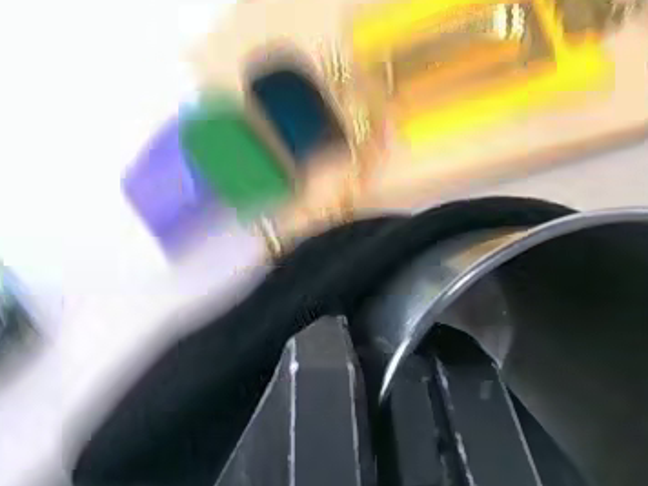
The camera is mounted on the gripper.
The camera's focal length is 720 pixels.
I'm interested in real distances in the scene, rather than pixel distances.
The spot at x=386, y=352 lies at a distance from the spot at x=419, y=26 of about 265mm.
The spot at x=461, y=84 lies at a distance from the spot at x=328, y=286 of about 247mm.
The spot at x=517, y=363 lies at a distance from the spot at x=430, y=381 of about 73mm.
